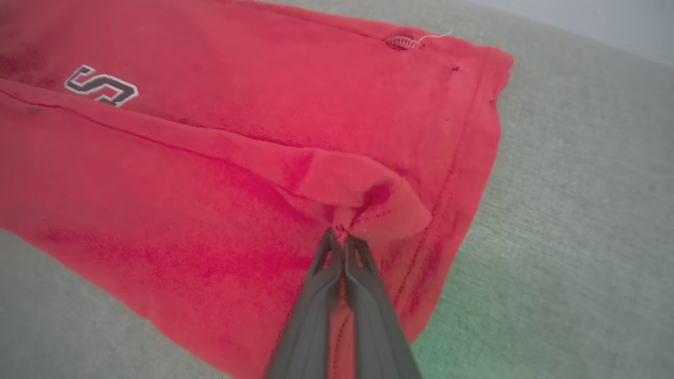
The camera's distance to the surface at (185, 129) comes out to 6.0in.
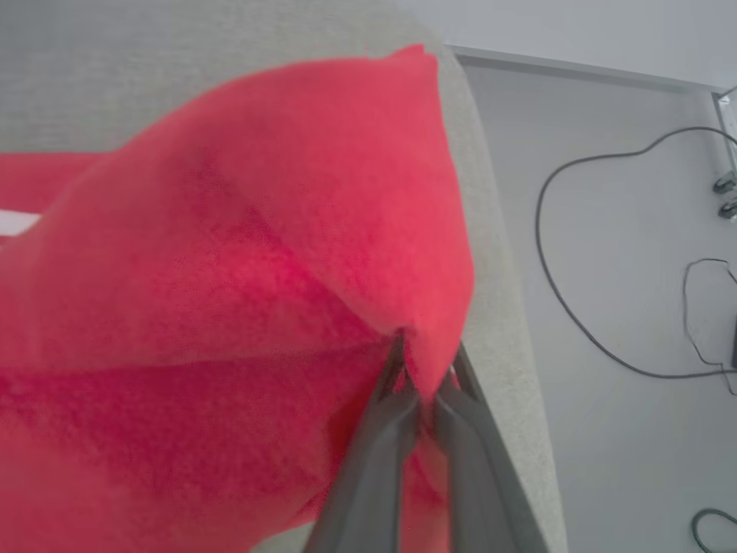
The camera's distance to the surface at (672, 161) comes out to 24.8in.
